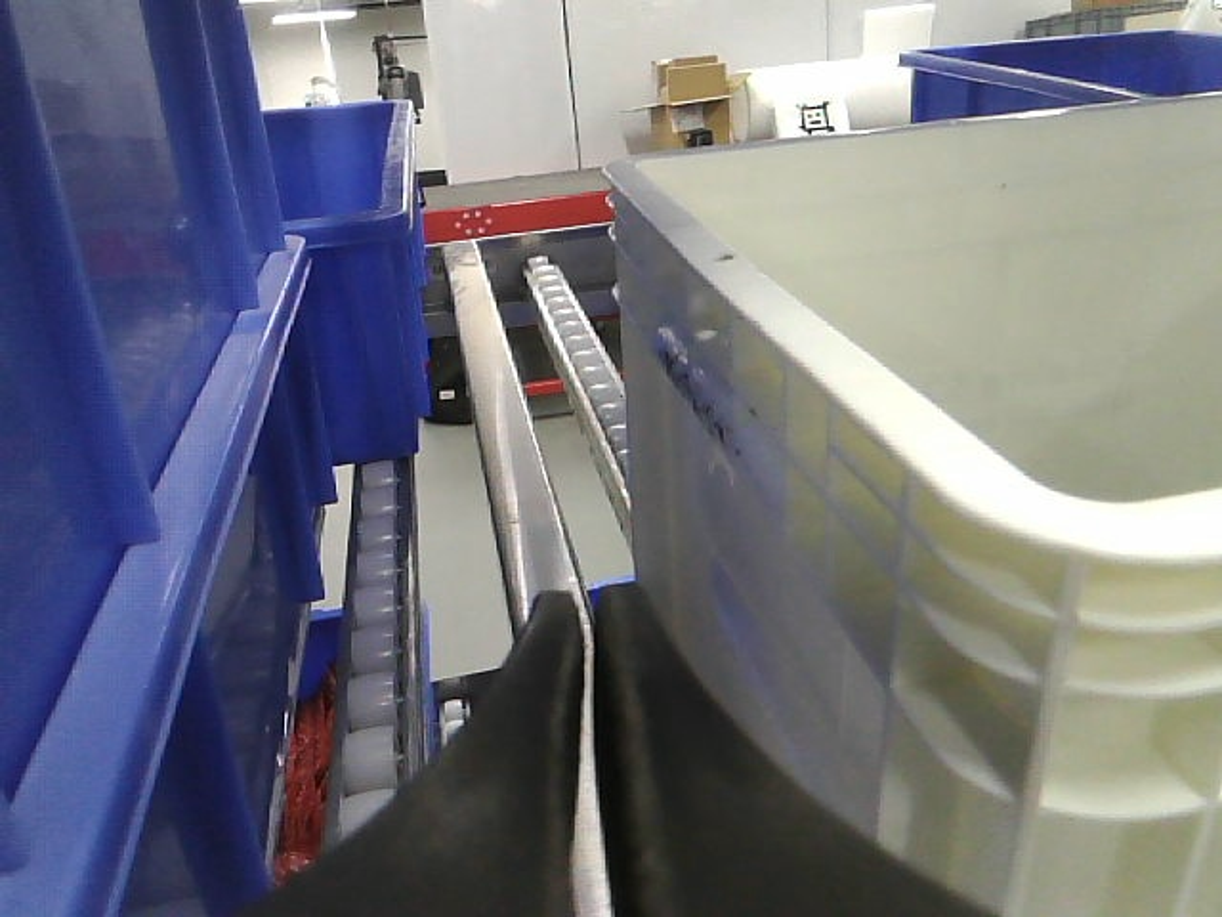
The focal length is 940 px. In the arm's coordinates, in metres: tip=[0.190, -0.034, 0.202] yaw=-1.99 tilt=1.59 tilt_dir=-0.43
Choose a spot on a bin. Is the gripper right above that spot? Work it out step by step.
Bin: pixel (764, 497)
Spot straight below the gripper: (615, 874)
Offset right in the picture: about 0.042 m
Offset up in the picture: about 0.105 m
Picture right, in the arm's axes = (cos(yaw), sin(yaw)) = (cos(-1.99), sin(-1.99)) = (-0.407, -0.913)
Picture up, in the arm's axes = (-sin(yaw), cos(yaw)) = (0.913, -0.407)
Move = offset right * picture right + offset up * picture up = 0.042 * (-0.407, -0.913) + 0.105 * (0.913, -0.407) = (0.079, -0.081) m
Goal = tip + move = (0.190, -0.034) + (0.079, -0.081) = (0.269, -0.115) m
Length of the move = sqrt(0.079^2 + (-0.081)^2) = 0.113 m
Lined up (within 0.02 m)? 0.113 >= 0.02, so no
